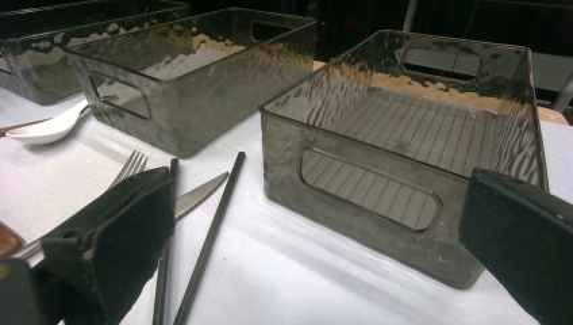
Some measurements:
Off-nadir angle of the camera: 52 degrees
